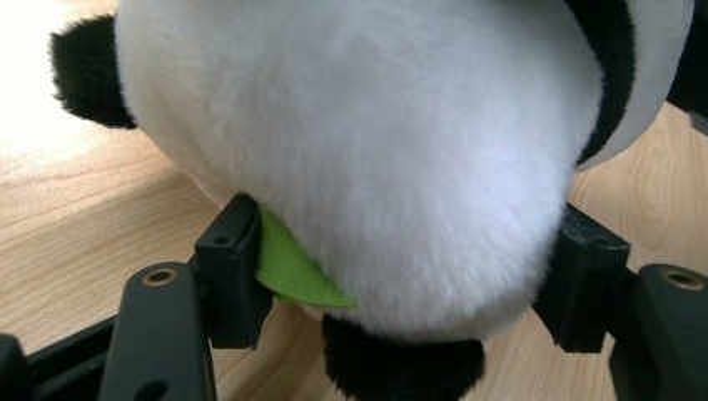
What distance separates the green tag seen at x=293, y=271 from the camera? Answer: about 7.3 cm
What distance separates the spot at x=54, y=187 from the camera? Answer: about 12.7 cm
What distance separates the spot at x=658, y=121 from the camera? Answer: about 36.5 cm
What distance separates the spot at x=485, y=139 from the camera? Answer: about 7.3 cm
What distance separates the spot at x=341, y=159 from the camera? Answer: about 7.3 cm
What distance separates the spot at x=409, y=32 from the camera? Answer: about 7.1 cm
